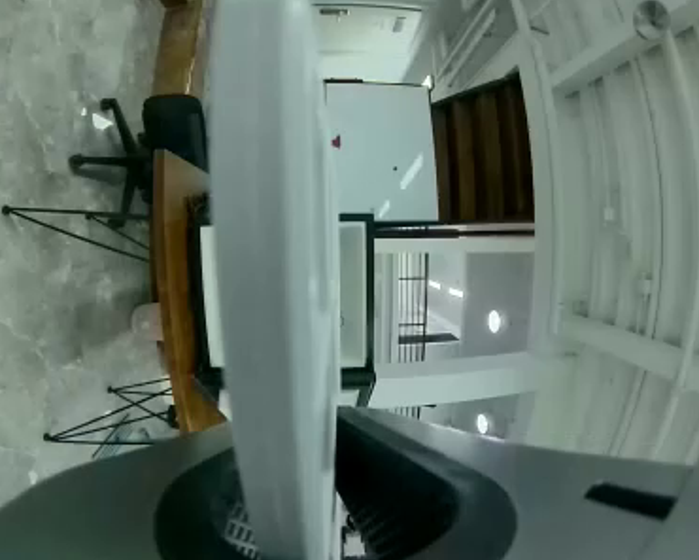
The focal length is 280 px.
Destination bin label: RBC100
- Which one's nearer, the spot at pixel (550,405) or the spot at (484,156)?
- It looks like the spot at pixel (550,405) is nearer.
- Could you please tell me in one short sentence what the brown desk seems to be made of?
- The desk seems to be made of wood.
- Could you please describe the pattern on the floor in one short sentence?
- The grey floor has a mottled, marble-like pattern with pale veins.
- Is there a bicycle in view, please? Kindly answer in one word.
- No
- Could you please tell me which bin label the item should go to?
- RBC100
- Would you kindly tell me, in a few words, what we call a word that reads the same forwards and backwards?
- A palindrome
